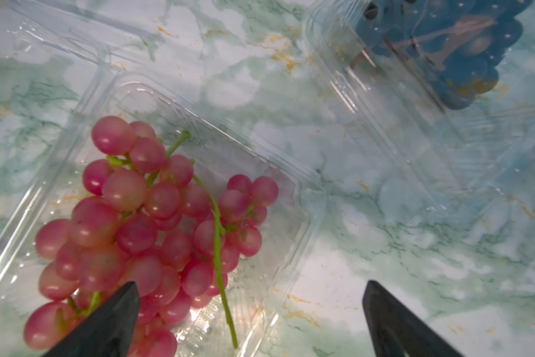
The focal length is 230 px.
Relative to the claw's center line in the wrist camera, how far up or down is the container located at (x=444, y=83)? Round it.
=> up 0.06 metres
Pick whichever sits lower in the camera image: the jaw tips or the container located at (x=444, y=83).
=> the jaw tips
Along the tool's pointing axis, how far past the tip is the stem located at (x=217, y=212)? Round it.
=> 0.05 metres
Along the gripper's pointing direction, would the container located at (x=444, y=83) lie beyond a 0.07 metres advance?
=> yes
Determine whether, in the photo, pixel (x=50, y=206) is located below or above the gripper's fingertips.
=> above
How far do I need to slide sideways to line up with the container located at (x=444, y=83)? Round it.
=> right 0.15 metres
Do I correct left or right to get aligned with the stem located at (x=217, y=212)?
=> left
